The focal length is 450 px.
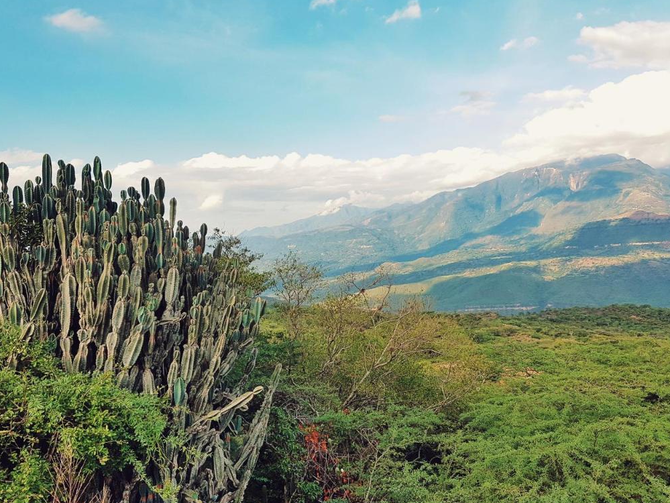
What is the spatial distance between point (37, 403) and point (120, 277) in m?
2.09

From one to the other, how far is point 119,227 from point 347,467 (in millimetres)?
7306

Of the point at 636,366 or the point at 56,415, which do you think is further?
the point at 636,366

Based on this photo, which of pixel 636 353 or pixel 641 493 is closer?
pixel 641 493

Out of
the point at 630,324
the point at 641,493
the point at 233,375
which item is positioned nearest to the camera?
the point at 641,493

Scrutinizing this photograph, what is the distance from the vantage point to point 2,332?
6.85 metres

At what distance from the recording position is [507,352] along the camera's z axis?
25.6 m

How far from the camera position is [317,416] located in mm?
11497

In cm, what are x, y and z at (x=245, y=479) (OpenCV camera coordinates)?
(-147, 373, 749)

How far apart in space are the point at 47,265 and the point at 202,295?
8.77 ft

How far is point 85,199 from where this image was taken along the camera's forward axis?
32.0 ft

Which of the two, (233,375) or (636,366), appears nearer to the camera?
(233,375)

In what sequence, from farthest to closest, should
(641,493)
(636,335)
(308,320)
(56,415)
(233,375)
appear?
(636,335) → (308,320) → (233,375) → (641,493) → (56,415)

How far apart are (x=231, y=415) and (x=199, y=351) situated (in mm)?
1251

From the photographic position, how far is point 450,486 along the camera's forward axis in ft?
35.5

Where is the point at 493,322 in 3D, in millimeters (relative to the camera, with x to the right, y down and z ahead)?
(16091, 7273, 45620)

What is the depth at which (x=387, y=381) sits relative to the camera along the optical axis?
595 inches

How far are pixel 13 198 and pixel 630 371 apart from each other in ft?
69.0

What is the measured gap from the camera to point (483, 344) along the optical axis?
2841 cm

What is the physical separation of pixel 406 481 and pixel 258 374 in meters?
5.24

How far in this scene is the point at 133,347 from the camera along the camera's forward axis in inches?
271

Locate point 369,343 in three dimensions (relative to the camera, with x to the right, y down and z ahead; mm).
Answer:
(1222, 3218, 15758)

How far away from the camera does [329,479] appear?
10.7 m
